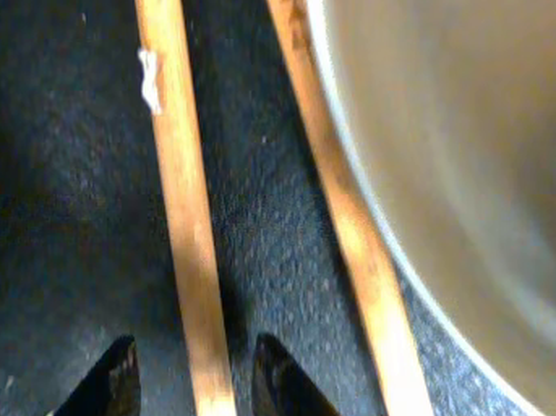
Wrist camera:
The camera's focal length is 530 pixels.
I need the actual distance from pixel (54, 174) to pixel (378, 363), not the on-screen one. Answer in inches. 2.8 inches
Where along the depth axis is pixel (26, 245), counting from the camera in inches? 4.0 inches
is the camera less than 3 inches away from pixel (360, 384)
True or false? False
Please report the distance between the lens and pixel (15, 387). Answer in inches. 4.3 inches
